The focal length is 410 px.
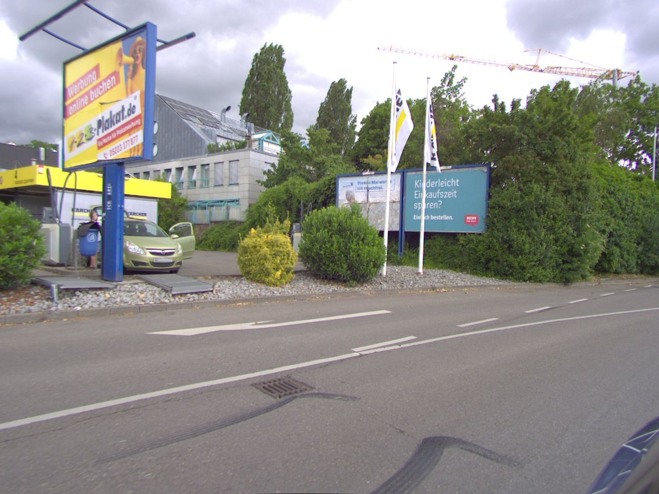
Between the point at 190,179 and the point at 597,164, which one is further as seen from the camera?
the point at 190,179

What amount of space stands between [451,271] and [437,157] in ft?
17.2

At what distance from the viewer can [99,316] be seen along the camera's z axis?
22.7 feet

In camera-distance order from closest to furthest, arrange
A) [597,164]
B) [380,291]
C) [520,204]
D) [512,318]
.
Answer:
[512,318], [380,291], [520,204], [597,164]

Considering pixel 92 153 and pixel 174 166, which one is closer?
pixel 92 153

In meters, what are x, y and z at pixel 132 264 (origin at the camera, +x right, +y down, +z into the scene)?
(-4.90, 0.41, 9.92)

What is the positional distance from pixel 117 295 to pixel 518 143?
1526 cm

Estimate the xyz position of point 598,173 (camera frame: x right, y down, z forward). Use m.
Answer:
(10.95, -2.92, 17.29)

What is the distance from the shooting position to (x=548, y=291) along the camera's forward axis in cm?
1363

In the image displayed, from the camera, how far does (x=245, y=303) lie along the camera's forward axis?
28.7ft

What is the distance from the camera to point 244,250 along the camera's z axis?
1041 cm

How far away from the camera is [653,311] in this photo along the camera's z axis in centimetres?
1023

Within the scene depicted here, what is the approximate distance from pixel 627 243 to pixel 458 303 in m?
14.2

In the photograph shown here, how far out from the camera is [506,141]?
16233 millimetres

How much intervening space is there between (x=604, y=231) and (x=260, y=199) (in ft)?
56.6

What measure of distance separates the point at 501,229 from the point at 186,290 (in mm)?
12587

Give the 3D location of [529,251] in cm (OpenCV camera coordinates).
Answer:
(748, 17, 1575)

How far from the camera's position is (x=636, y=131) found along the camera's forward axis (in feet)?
92.4

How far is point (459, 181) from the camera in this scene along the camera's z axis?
703 inches

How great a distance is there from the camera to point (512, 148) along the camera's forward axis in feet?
54.6

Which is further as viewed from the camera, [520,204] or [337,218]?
[520,204]

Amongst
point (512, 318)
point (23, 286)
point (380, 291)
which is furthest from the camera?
point (380, 291)

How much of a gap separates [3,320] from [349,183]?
16678 millimetres
